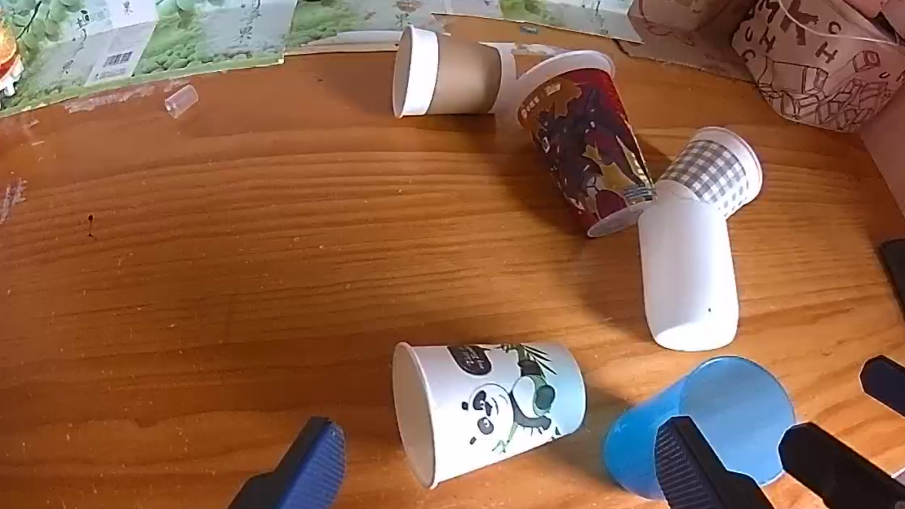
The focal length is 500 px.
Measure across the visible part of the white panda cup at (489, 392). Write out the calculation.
Physical size ~ 5.8 cm
Endpoints: (489, 344), (489, 464)
Apparent size = 464 - 344 = 120 px
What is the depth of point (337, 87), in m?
0.37
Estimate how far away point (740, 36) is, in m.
0.53
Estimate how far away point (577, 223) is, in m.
0.36
